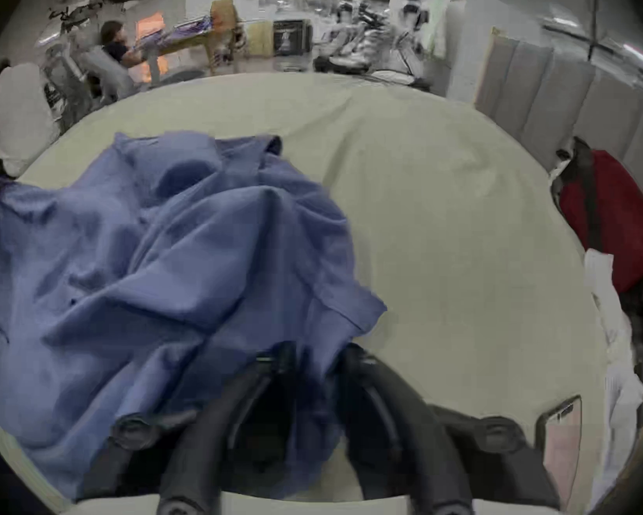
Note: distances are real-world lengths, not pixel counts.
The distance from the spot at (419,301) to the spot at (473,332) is 4.6 cm.
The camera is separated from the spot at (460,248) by 16.1 cm.
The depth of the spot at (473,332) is 12.2 cm.
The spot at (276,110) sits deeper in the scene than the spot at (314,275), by 17.5 cm.
